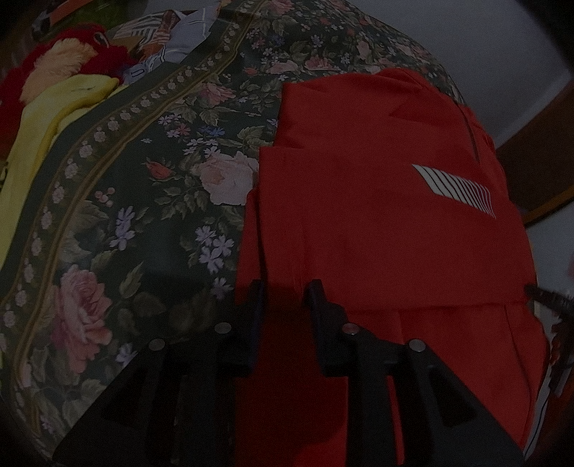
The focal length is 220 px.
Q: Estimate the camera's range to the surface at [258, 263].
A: 4.9 inches
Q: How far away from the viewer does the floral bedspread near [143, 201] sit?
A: 4.5 inches
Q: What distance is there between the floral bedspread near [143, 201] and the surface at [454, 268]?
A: 8.9 inches
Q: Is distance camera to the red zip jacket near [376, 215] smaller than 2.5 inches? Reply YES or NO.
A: NO
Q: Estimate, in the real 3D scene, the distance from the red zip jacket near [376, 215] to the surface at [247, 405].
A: 5.6 inches
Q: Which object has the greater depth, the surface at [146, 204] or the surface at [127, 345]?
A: The surface at [146, 204]
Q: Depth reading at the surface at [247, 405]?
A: 3.5 inches
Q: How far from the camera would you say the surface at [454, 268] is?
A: 5.3 inches
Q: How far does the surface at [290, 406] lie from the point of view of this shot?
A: 3.6 inches
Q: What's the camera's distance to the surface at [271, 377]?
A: 3.9 inches
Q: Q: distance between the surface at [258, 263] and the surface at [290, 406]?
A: 3.3 inches
